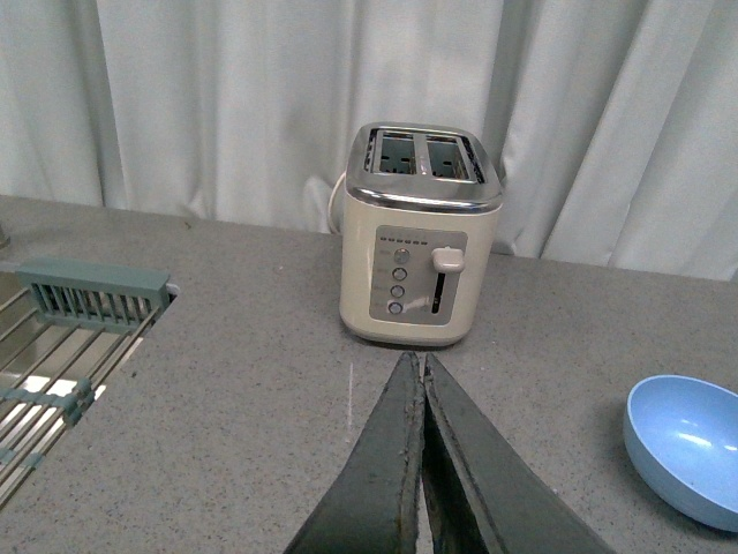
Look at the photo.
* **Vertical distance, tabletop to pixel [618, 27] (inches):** 12.4
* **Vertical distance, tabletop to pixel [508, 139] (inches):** 7.0
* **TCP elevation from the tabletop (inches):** 10.6
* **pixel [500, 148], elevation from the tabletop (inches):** 6.3
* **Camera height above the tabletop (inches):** 13.4
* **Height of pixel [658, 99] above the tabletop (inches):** 9.6
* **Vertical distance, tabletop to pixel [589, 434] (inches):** 0.0
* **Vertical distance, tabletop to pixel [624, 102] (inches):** 9.4
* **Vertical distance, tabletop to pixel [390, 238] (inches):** 5.6
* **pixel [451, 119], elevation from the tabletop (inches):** 7.6
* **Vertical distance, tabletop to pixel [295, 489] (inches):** 0.0
